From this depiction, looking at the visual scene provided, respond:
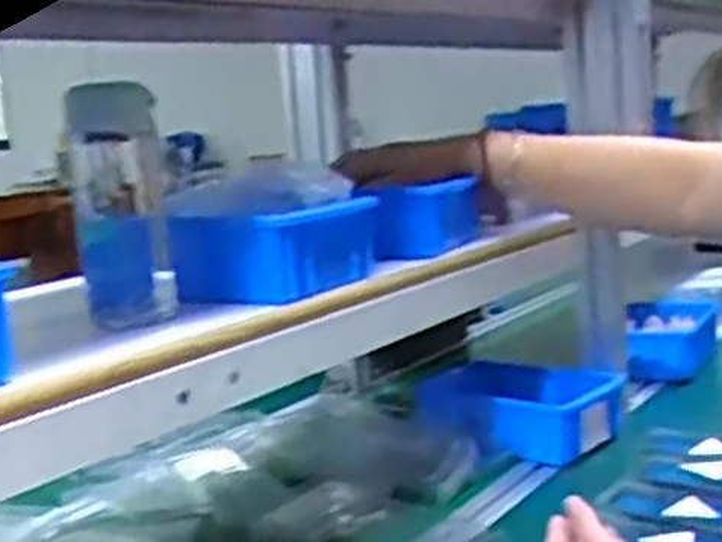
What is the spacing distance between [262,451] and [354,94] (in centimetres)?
51.8

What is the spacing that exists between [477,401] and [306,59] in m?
0.508

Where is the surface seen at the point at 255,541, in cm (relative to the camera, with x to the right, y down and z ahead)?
(-9.1, 23.2, 89.0)

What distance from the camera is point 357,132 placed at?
129.7 cm

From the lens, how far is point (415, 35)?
1240mm

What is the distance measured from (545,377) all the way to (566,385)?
0.081ft

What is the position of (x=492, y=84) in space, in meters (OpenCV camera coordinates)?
(0.155, -0.220, 1.211)

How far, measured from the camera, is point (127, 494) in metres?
0.974

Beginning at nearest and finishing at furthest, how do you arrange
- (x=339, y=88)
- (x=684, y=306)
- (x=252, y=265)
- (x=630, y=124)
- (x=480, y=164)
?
1. (x=252, y=265)
2. (x=480, y=164)
3. (x=630, y=124)
4. (x=339, y=88)
5. (x=684, y=306)

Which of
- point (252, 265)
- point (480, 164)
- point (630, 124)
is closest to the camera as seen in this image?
point (252, 265)

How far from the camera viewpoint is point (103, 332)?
0.710 m

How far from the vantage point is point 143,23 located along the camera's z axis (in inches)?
52.99

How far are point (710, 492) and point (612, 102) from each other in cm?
42.8

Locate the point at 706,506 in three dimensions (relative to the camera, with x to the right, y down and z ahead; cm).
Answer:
(29.2, 19.9, 86.6)

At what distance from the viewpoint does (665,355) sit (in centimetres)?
126.8

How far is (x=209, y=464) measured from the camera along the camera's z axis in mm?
1012

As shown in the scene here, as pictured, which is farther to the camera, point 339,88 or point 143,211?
point 339,88

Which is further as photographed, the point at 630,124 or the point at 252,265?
the point at 630,124

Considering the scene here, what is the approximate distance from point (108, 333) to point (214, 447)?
0.371 meters

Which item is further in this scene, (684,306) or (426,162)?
(684,306)

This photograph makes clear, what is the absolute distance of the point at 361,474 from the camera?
98.9 centimetres

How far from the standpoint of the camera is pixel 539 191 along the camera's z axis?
105.7 cm

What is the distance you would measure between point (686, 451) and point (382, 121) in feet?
1.846
